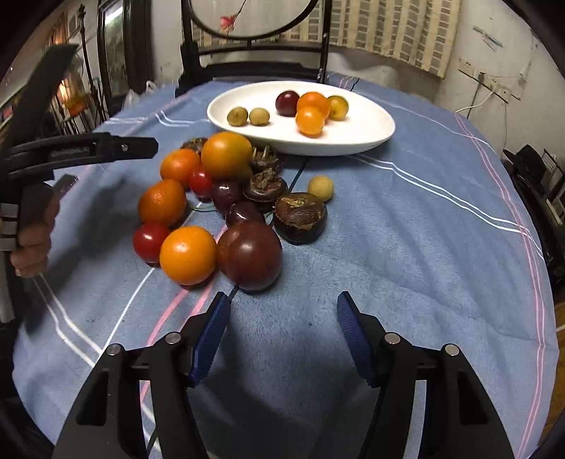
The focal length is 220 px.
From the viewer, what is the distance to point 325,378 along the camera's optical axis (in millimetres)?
104

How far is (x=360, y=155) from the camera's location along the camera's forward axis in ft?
0.765

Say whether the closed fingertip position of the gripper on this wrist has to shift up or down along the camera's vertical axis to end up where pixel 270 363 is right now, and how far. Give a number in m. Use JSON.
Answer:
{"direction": "down", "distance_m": 0.033}

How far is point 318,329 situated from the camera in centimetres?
12.2

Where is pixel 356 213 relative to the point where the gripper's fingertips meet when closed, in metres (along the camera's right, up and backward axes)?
(0.061, 0.060, -0.049)

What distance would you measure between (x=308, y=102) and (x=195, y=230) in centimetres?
22.0

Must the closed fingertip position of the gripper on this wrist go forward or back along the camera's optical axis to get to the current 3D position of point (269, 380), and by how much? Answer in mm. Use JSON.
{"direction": "back", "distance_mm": 26}

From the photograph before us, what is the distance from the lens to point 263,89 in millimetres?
315

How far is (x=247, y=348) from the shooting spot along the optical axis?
0.114 m

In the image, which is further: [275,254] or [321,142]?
[321,142]

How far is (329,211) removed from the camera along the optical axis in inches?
7.02

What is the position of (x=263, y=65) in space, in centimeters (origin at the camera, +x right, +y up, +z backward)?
(-4.4, 39.3, -37.2)

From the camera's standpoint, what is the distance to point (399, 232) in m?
0.168

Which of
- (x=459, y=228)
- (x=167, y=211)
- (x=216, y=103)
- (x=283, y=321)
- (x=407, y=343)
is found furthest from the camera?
(x=216, y=103)

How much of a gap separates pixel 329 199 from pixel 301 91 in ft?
0.884

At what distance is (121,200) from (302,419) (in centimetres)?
25.2

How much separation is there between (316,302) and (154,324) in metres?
0.108

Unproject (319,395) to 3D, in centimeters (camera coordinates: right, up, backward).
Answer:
(2.0, -8.6, -9.8)

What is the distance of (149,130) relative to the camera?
0.277 m

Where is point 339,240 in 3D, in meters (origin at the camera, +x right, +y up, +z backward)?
(0.042, 0.000, -0.161)

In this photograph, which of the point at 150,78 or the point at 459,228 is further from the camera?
the point at 150,78

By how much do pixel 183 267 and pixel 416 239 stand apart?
0.588ft

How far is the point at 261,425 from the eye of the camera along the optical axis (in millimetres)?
86

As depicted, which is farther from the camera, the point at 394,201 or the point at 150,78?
the point at 150,78

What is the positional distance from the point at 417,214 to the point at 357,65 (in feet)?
3.391

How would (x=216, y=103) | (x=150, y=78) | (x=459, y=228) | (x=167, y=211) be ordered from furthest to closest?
(x=150, y=78)
(x=216, y=103)
(x=459, y=228)
(x=167, y=211)

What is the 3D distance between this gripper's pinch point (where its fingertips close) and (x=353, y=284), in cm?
4.8
